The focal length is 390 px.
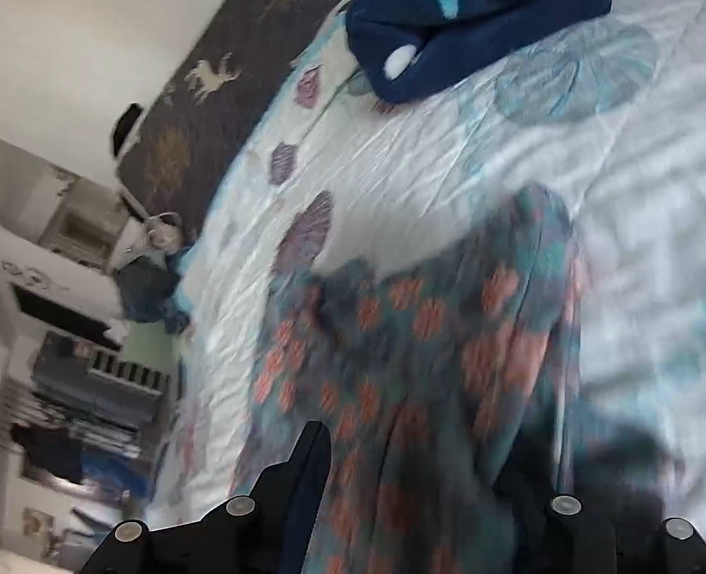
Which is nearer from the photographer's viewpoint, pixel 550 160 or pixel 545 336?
pixel 545 336

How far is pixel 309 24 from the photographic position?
788mm

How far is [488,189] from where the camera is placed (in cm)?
18.0

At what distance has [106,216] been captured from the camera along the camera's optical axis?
355.3cm

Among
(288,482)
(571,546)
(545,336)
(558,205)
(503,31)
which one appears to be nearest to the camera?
(571,546)

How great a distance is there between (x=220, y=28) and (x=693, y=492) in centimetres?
139.1

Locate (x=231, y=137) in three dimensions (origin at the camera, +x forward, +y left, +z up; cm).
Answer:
(107.2, 36.7, 44.5)

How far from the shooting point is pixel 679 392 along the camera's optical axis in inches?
3.03

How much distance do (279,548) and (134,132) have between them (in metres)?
1.645

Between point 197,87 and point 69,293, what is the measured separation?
8.737ft

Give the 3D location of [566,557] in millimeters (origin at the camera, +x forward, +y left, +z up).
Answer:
(55, -40, -52)

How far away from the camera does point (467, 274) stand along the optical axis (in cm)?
15.6

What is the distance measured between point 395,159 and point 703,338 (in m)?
0.235

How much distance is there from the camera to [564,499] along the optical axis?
6.9 centimetres

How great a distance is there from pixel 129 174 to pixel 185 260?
53.6 centimetres

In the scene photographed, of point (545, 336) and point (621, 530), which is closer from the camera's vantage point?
point (621, 530)

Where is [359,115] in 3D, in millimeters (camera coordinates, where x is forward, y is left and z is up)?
(418, -3, 195)

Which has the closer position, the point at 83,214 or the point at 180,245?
the point at 180,245

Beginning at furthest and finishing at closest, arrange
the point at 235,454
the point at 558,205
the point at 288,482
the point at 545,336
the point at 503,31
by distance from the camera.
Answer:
1. the point at 235,454
2. the point at 503,31
3. the point at 558,205
4. the point at 545,336
5. the point at 288,482

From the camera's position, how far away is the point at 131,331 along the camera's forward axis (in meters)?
1.310

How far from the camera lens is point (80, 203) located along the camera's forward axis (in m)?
3.344

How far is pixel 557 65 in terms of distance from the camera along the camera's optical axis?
0.181m

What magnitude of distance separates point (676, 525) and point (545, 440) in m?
0.049
